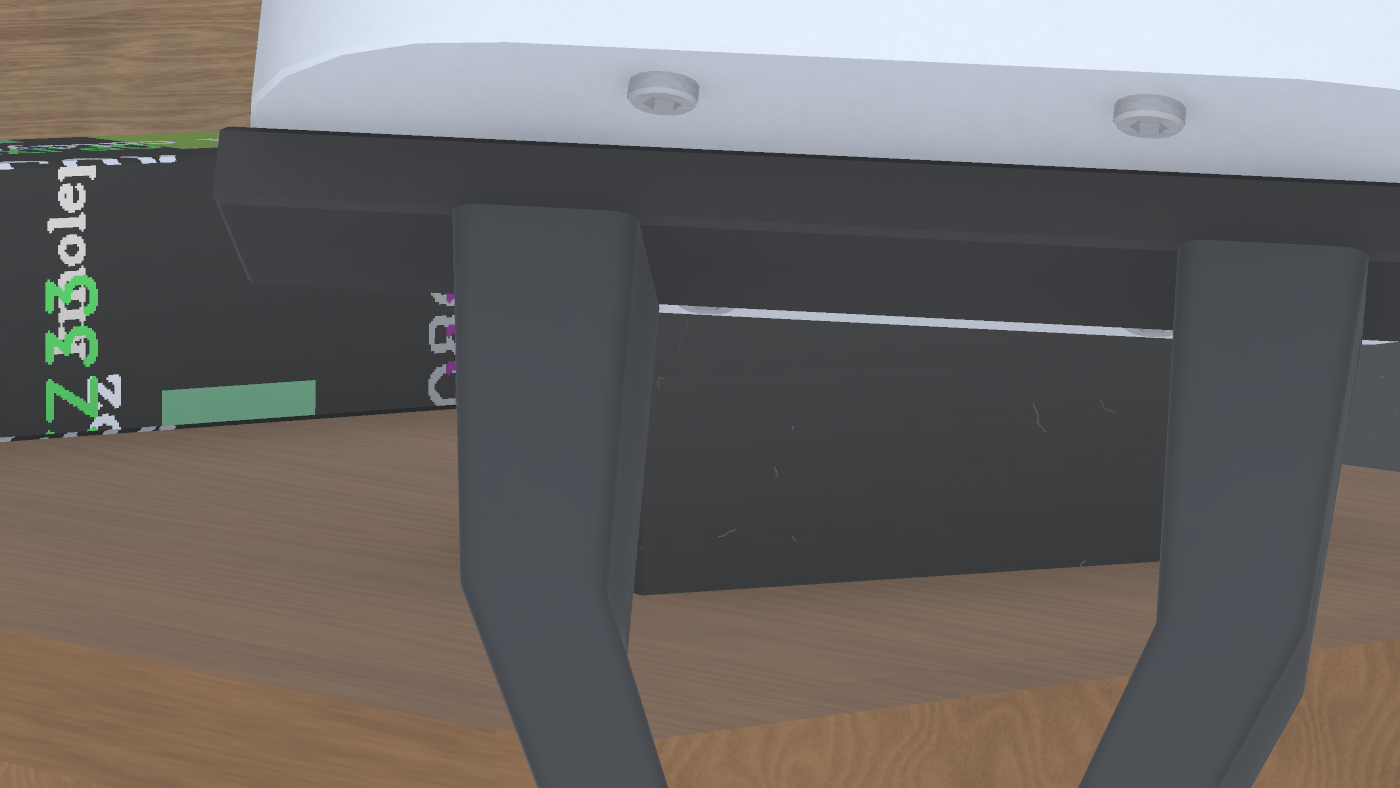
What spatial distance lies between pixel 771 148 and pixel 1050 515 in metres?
0.37

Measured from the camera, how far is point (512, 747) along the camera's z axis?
0.68 m

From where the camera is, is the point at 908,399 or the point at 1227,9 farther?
the point at 908,399

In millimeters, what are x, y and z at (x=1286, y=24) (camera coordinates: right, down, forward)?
(40, -25, 429)

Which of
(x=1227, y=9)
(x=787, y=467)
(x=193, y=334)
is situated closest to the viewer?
(x=1227, y=9)

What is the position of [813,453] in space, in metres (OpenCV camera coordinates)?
(0.015, 0.008, 0.801)

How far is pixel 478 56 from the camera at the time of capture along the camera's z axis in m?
0.44

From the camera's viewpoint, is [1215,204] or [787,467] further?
[787,467]

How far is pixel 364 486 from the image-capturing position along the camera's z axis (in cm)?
89.6

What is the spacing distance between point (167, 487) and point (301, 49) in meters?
0.46

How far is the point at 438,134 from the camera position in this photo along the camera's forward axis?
451mm

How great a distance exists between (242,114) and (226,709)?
361.8 centimetres

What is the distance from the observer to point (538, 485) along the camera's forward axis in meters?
0.44

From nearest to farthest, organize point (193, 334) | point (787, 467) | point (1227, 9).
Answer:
point (1227, 9) < point (787, 467) < point (193, 334)

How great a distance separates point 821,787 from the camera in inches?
27.45

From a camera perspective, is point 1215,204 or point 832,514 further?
point 832,514

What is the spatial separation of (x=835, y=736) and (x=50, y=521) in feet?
0.62

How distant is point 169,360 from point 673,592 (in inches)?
7.33

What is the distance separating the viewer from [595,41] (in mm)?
433

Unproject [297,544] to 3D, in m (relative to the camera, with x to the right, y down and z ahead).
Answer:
(-0.054, 0.020, 0.835)

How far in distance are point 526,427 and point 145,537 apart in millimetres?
403

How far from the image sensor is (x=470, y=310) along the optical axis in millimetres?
445

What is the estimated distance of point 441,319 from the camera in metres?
0.99
